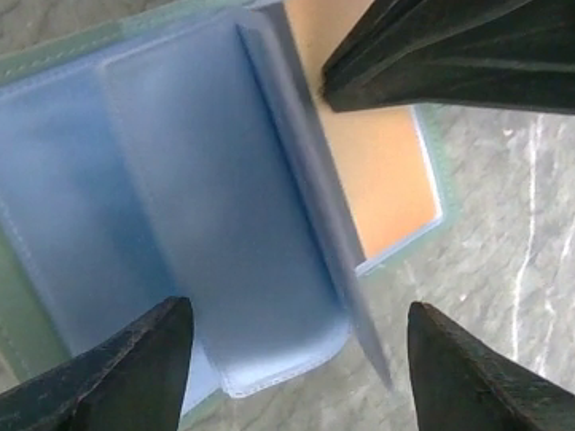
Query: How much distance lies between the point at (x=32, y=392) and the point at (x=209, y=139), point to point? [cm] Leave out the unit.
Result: 9.0
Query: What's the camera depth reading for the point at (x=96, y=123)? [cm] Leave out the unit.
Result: 15.4
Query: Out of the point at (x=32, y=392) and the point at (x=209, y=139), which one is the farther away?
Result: point at (x=209, y=139)
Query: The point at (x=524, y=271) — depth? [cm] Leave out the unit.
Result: 27.1
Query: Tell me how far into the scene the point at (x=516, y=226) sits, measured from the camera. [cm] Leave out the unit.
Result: 26.4
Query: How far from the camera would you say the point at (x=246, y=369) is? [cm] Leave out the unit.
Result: 17.2
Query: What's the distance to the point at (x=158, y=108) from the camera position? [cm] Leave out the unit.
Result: 15.8
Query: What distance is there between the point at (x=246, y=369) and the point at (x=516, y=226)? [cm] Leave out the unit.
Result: 14.8
